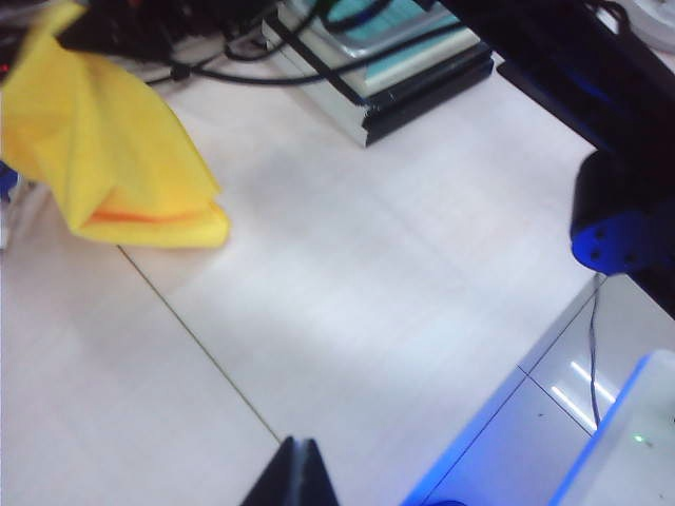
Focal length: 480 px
Identify the one closer to the camera: the point at (484,336) or the point at (487,452). Answer: The point at (484,336).
If I drew a straight line from the point at (93,150) to the point at (295,359), how long would it be? Answer: 10.2 inches.
Estimate depth: the point at (316,166). Answer: 24.1 inches.
what's the real distance the point at (487,452) to the point at (402,58) Answer: 42.1 inches.
